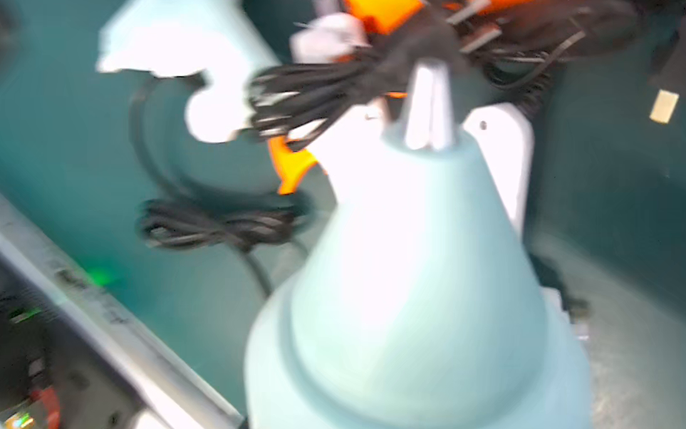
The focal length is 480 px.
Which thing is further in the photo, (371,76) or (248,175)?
(248,175)

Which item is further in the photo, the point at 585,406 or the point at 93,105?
the point at 93,105

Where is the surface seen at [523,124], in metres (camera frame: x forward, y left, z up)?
(0.185, -0.073, 0.034)

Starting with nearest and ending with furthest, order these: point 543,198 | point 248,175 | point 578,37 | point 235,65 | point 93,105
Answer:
point 578,37
point 543,198
point 235,65
point 248,175
point 93,105

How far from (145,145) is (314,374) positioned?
0.276 meters

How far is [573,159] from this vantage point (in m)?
0.204

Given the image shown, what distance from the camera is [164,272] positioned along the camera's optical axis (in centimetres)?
31.3

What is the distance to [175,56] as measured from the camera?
0.250 metres

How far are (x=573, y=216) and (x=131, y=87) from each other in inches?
10.43

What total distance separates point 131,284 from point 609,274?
0.914 feet

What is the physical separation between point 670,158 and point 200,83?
0.245m

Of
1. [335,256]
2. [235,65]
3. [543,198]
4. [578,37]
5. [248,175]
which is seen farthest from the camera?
[248,175]

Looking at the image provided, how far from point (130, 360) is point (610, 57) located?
31.4 centimetres

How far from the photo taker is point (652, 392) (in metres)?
0.205

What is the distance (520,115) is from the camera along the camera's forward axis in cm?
18.7

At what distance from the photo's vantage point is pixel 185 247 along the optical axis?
29.0cm

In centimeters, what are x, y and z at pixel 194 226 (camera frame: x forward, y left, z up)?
(27.7, 8.1, -0.5)

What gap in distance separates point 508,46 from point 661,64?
0.176 ft

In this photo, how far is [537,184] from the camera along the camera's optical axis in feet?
0.695

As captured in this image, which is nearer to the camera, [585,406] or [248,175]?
[585,406]

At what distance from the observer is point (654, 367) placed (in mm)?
203

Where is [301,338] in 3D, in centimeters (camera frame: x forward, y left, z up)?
(6.6, 0.5, -1.5)

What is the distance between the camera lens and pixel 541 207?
0.697 feet
